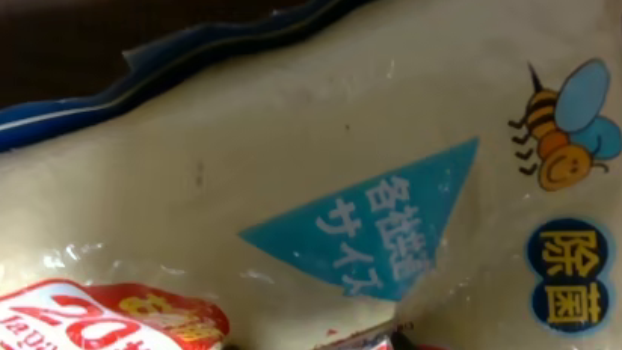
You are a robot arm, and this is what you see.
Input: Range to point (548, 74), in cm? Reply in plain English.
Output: Somewhere near 7.9cm.
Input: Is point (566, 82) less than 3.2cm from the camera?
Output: no
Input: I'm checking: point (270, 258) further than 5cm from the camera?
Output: yes
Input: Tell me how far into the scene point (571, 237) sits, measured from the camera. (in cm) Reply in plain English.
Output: Roughly 8.8cm.
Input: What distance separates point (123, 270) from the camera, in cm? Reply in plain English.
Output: It's about 8.1cm away.
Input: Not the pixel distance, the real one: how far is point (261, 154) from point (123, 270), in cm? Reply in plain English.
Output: Best guess: 3.1cm.
